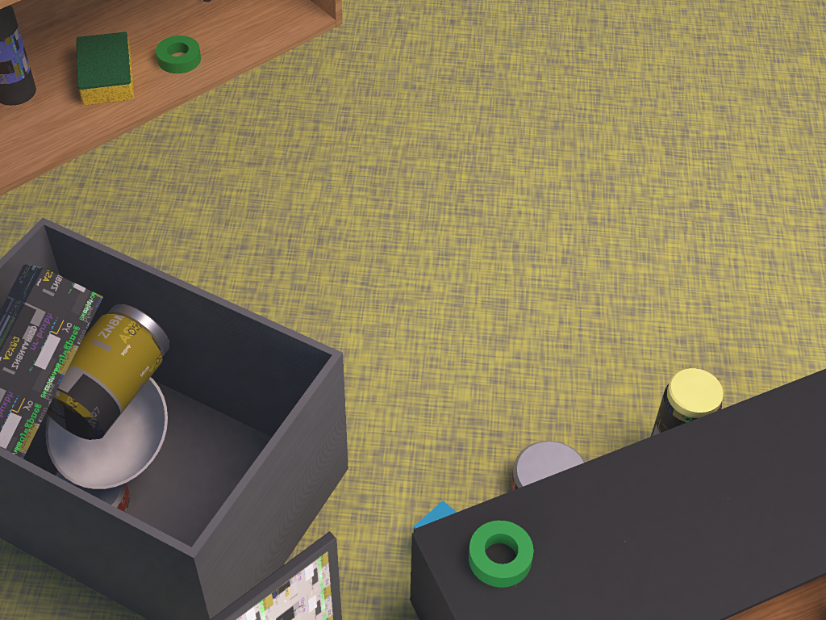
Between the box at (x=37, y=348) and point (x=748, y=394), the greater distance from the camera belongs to point (x=748, y=394).
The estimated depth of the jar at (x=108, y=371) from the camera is 1.25 m.
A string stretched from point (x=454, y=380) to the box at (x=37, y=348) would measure 0.51 m.
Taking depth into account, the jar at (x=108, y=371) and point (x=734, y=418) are 0.65 m apart.
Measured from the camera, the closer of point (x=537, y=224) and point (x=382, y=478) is point (x=382, y=478).
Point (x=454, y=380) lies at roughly 1.48 m from the camera.
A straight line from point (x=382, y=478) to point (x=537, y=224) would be 0.45 m long.
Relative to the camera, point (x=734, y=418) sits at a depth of 1.28 m.
